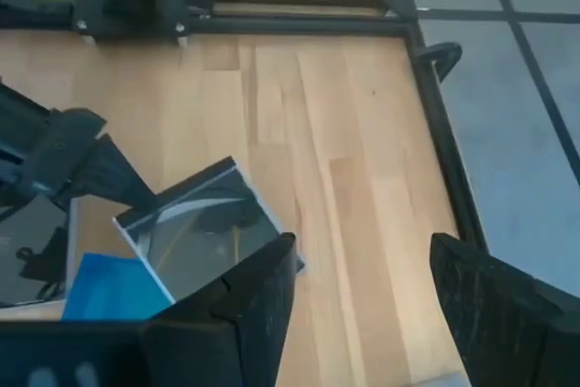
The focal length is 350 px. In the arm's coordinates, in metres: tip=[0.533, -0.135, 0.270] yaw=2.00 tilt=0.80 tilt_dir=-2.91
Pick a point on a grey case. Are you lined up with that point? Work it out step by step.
Grey case: pixel (201, 224)
Where the gripper would land if lowered straight down: (280, 319)
Offset right in the image ≈ -0.084 m
Offset up in the image ≈ 0.083 m
Image right, in the arm's axes = (cos(yaw), sin(yaw)) = (cos(2.00), sin(2.00)) = (-0.416, 0.909)
Image up, in the arm's axes = (-sin(yaw), cos(yaw)) = (-0.909, -0.416)
Move = offset right * image right + offset up * image up = -0.084 * (-0.416, 0.909) + 0.083 * (-0.909, -0.416) = (-0.041, -0.111) m
New position = tip + move = (0.533, -0.135) + (-0.041, -0.111) = (0.492, -0.246) m
Distance to move = sqrt((-0.041)^2 + (-0.111)^2) = 0.118 m
Lined up (within 0.02 m)? 0.118 >= 0.02, so no
